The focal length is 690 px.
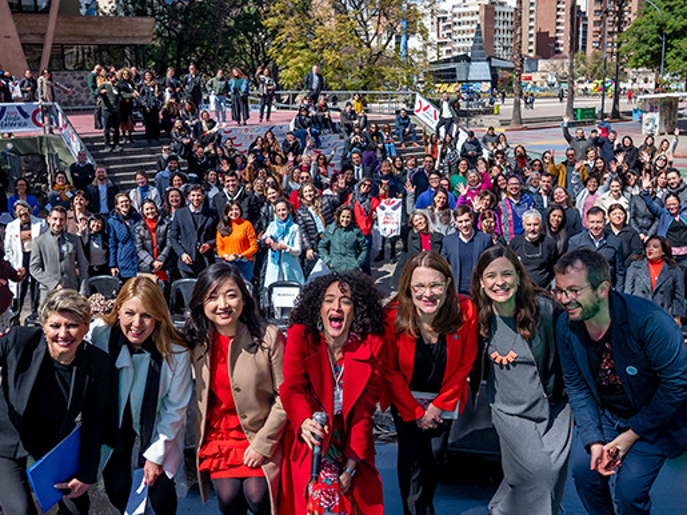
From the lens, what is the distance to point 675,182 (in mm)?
10391

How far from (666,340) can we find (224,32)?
44291 mm

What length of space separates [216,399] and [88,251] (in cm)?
527

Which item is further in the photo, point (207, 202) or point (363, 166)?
point (363, 166)

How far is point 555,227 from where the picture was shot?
774cm

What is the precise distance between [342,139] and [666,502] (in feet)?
60.2

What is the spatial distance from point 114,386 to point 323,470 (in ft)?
3.93

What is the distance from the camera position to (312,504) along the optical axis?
3.61 m

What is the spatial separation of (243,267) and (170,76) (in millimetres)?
15682

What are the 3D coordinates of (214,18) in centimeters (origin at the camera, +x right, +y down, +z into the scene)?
(-785, -1454, 4290)

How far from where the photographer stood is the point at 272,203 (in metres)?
9.00

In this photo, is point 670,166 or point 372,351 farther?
point 670,166

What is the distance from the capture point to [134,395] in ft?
12.2

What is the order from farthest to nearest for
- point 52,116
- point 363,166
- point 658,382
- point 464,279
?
point 52,116, point 363,166, point 464,279, point 658,382

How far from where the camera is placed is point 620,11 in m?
56.6

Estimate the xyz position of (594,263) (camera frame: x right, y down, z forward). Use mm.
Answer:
(1261, 31, 3443)

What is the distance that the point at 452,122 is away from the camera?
21780 millimetres

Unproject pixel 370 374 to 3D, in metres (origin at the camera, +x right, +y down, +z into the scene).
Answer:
(0.14, 0.62, 3.63)

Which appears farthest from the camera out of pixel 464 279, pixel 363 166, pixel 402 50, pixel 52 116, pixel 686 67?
pixel 686 67

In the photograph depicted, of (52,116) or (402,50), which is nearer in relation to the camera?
(52,116)

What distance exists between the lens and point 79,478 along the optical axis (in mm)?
3608

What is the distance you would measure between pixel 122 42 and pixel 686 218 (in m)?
30.2

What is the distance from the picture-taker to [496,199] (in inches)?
392
